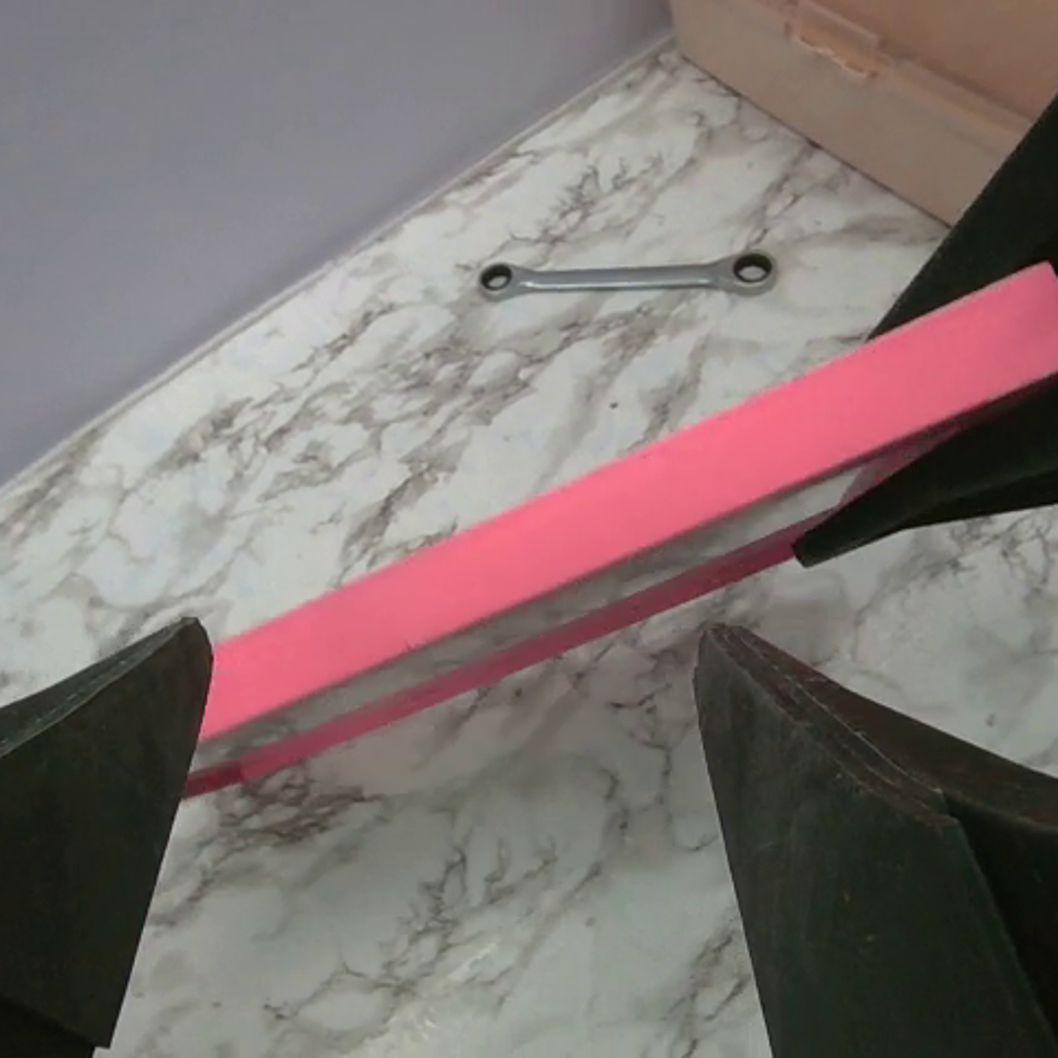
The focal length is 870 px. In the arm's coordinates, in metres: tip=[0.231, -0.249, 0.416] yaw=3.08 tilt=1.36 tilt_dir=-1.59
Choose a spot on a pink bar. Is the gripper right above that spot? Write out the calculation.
Pink bar: pixel (871, 406)
Spot straight below the gripper: (626, 887)
Error right in the picture ≈ 0.079 m
Error up in the picture ≈ 0.047 m
Picture right, in the arm's axes = (cos(yaw), sin(yaw)) = (cos(3.08), sin(3.08)) = (-0.998, 0.062)
Picture up, in the arm's axes = (-sin(yaw), cos(yaw)) = (-0.062, -0.998)
Move = error right × picture right + error up × picture up = 0.079 × (-0.998, 0.062) + 0.047 × (-0.062, -0.998) = (-0.082, -0.042) m
Target = tip + move = (0.231, -0.249) + (-0.082, -0.042) = (0.149, -0.291) m
Length of the move = √((-0.082)² + (-0.042)²) = 0.092 m
Lined up (within 0.02 m)? 0.092 ≥ 0.02, so no
